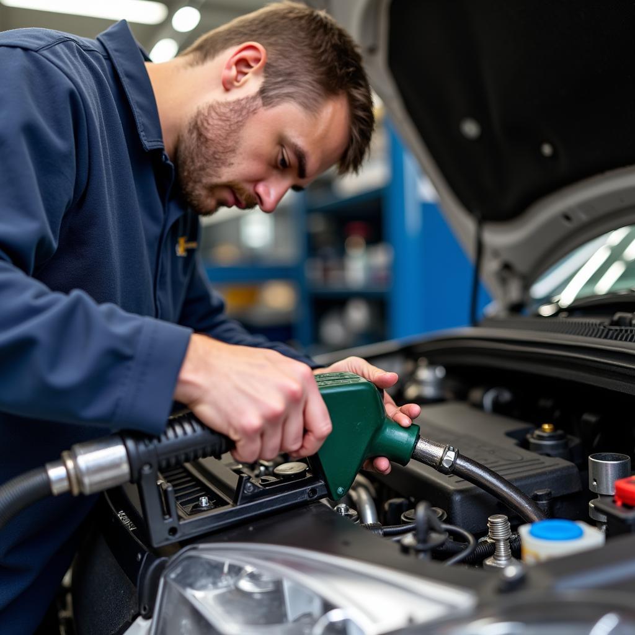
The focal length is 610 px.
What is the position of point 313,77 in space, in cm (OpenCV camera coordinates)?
(-1, -44, 112)

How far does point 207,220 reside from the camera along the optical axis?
598cm

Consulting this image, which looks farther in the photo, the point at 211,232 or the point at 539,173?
the point at 211,232

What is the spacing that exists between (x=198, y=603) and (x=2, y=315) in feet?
1.11

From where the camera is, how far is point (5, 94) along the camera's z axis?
0.72 meters

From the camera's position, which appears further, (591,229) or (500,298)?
(500,298)

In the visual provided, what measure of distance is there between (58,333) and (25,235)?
150 millimetres

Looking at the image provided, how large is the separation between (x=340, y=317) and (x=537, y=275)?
7.82 ft

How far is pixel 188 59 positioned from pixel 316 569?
99cm

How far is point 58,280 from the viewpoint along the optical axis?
875mm

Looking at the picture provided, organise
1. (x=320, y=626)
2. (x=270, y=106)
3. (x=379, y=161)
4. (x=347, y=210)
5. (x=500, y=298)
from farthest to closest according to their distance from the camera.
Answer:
(x=347, y=210), (x=379, y=161), (x=500, y=298), (x=270, y=106), (x=320, y=626)

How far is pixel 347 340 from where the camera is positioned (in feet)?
12.3

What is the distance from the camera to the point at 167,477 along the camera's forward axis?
3.05ft

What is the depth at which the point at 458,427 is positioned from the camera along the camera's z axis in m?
1.07

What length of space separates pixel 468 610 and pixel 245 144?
89cm

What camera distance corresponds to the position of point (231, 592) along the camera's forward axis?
0.60 metres

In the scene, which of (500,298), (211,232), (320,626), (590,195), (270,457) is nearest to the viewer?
(320,626)

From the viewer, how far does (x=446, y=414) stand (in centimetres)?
116

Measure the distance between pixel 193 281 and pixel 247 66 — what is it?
1.66 feet

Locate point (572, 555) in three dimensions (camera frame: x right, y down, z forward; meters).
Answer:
(0.20, 0.19, 0.48)

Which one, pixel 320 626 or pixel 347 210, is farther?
pixel 347 210

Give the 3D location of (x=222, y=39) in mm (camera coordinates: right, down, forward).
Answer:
(-183, -538, 1177)

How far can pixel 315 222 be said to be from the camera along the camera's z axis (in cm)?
405
